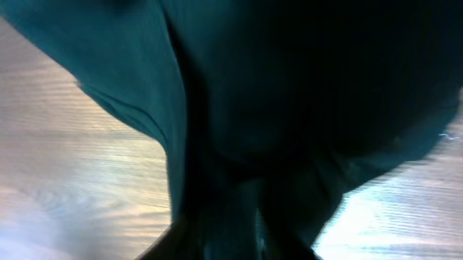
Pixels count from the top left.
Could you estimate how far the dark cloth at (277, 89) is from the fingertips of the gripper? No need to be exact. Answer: approximately 96 mm
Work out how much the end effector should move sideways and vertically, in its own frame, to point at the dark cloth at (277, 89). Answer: 32 mm right; 29 mm up
